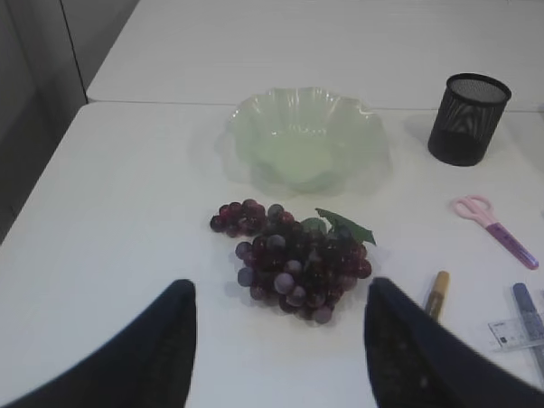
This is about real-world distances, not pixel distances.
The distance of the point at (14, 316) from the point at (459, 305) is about 17 inches.
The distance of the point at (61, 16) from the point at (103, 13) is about 4 inches.
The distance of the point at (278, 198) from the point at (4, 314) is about 13 inches.
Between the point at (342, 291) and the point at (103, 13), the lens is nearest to the point at (342, 291).
